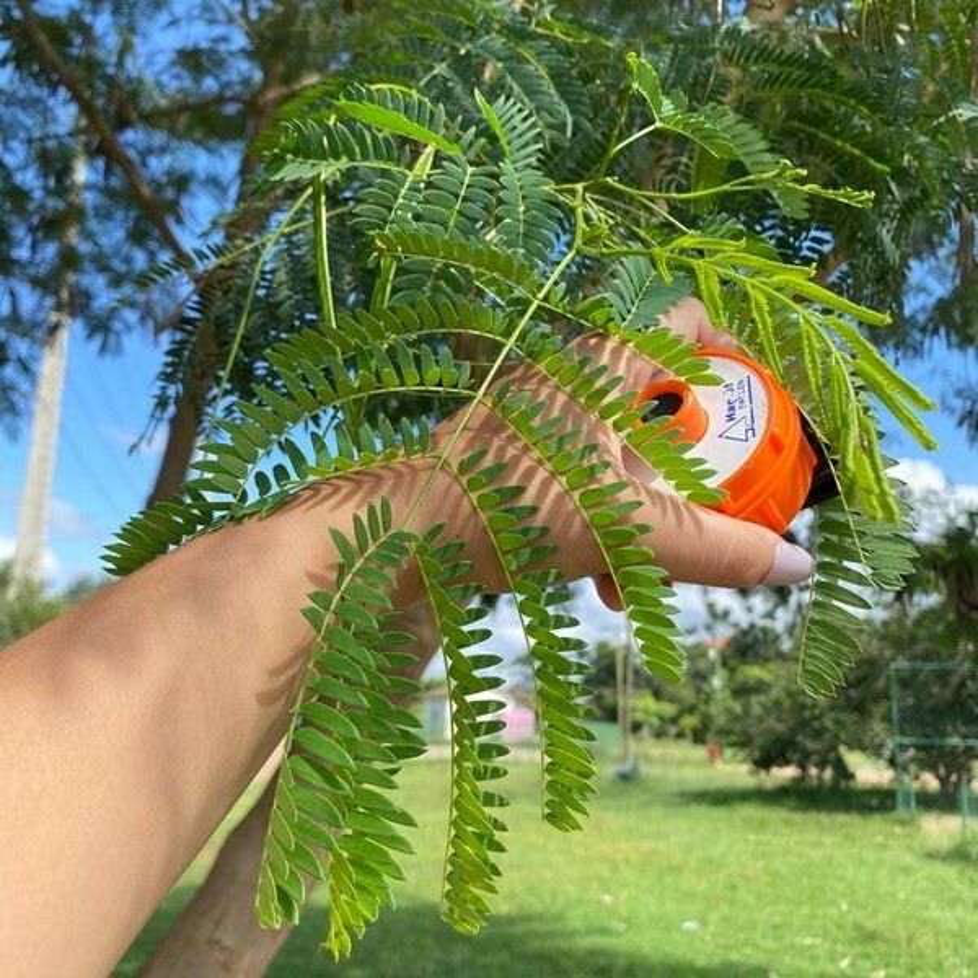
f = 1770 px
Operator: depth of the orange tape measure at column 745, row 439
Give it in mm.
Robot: 608
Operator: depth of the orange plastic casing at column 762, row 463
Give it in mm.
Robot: 610
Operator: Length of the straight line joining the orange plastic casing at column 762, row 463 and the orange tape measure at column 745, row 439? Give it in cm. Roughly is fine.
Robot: 1
